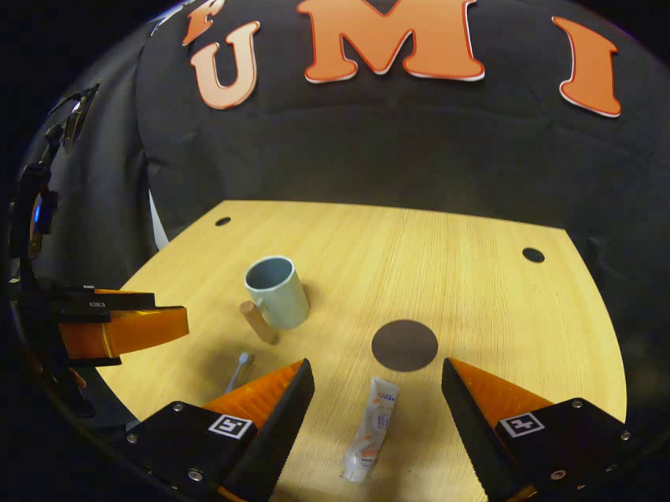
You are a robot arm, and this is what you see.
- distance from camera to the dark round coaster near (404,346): 27 cm
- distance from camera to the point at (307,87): 41 cm
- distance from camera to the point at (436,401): 20 cm
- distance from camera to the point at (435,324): 28 cm
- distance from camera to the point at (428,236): 44 cm
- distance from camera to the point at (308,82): 39 cm
